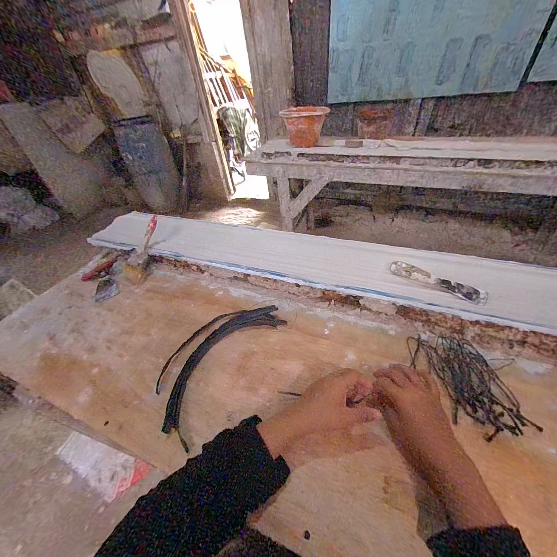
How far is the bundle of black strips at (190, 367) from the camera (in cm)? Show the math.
Edges: (264, 306), (167, 434)
Physical size across the line of sight ≈ 32.9 cm
Size in the image = √((264 - 167)² + (434 - 306)²) = 161 px
Focal length ≈ 240 px
Distance from the camera = focal length × physical size / size in the image = 240 × 32.9 / 161 = 49.0 cm
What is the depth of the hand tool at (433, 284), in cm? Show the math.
Edges: (389, 265), (486, 301)
Physical size across the line of sight ≈ 21.3 cm
Size in the image = √((486 - 389)² + (301 - 265)²) = 103 px
Distance from the camera = focal length × physical size / size in the image = 240 × 21.3 / 103 = 49.6 cm
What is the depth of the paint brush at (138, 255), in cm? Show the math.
Edges: (152, 215), (130, 283)
Physical size across the line of sight ≈ 21.0 cm
Size in the image = √((152 - 130)² + (283 - 215)²) = 71 px
Distance from the camera = focal length × physical size / size in the image = 240 × 21.0 / 71 = 71.0 cm
